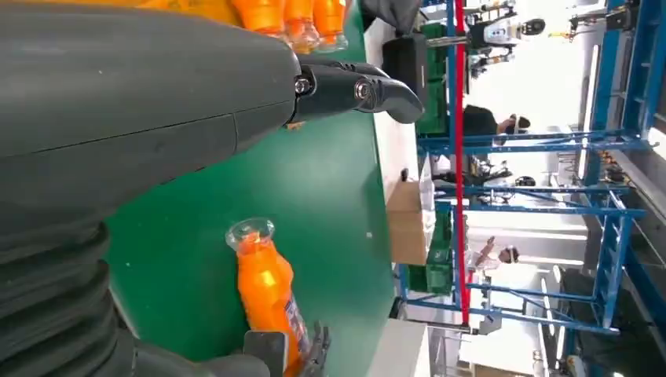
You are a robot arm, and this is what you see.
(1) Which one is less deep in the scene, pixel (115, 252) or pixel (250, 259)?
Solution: I'd say pixel (115, 252).
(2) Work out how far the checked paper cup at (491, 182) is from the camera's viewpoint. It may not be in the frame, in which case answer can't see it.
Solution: can't see it
